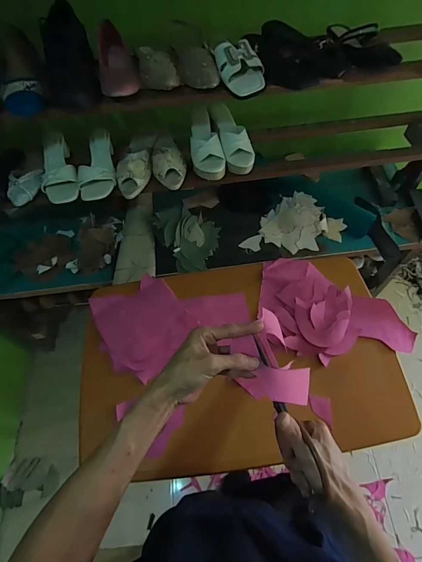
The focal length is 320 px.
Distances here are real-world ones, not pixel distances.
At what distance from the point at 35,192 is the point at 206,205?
51.8cm

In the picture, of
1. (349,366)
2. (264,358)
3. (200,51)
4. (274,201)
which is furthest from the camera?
(274,201)

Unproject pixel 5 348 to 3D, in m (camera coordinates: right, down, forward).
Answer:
(-0.809, 0.265, 1.277)

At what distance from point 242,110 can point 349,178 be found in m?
0.452

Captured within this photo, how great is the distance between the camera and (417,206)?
1.086 m

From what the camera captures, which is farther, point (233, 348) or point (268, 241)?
point (268, 241)

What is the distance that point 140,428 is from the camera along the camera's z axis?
0.381 metres

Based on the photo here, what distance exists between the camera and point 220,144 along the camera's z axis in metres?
0.844

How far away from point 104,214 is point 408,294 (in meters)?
1.426

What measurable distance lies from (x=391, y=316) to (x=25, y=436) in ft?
4.716

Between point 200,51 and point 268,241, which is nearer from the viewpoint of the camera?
point 200,51

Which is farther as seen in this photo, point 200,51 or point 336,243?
point 336,243

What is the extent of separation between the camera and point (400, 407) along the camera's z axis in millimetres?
718

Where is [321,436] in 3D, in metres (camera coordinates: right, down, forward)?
(0.135, 0.191, 0.399)

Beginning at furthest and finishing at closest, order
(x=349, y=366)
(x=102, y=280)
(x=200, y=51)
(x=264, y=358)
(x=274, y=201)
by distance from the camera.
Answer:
(x=274, y=201)
(x=102, y=280)
(x=349, y=366)
(x=200, y=51)
(x=264, y=358)

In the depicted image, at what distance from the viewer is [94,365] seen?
29.75 inches

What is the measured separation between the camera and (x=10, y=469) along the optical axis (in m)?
1.278

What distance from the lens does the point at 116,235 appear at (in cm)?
105.3

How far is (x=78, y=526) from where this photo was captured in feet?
1.083

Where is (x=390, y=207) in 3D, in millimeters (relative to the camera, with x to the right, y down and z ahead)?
(620, -255, 1119)

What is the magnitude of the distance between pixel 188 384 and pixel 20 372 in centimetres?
124.8

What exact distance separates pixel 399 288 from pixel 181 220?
118.5cm

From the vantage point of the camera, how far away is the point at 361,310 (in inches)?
32.16
